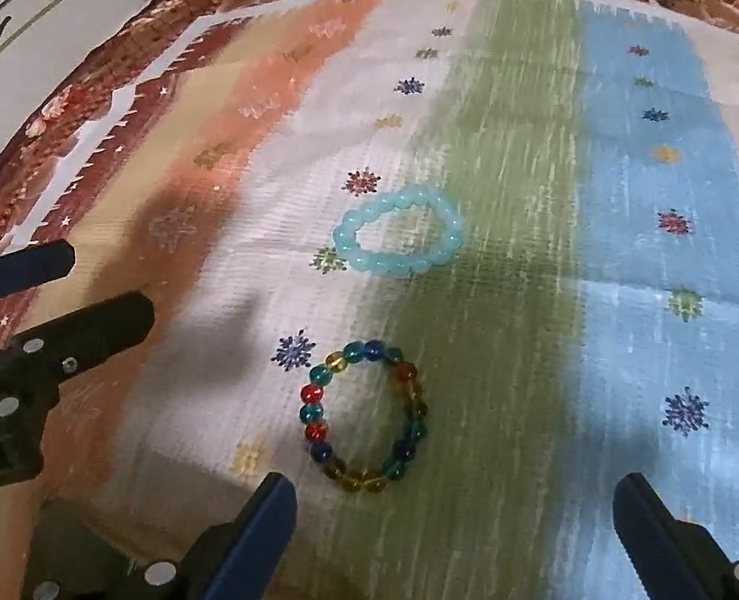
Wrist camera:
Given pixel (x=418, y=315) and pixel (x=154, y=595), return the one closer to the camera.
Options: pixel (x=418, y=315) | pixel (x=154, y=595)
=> pixel (x=154, y=595)
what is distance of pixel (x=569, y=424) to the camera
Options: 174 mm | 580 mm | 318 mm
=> 174 mm
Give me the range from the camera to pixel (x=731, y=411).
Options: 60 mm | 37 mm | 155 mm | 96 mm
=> 155 mm
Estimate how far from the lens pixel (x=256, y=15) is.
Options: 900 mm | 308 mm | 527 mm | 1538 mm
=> 527 mm
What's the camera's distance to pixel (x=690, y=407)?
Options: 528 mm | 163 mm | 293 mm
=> 163 mm
